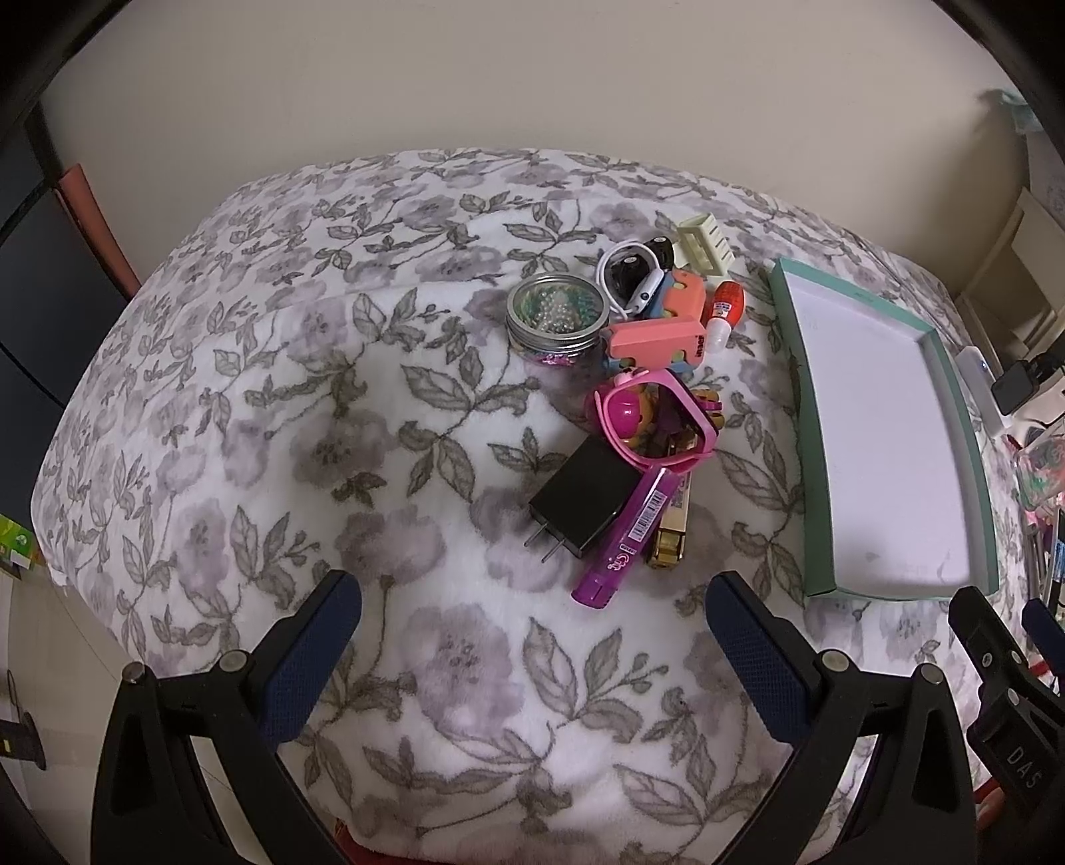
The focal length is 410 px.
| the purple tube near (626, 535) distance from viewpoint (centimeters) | 19.3 |
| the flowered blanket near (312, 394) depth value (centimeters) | 26.9 |
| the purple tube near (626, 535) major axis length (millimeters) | 80 |
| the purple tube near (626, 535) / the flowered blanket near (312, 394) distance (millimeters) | 237 |
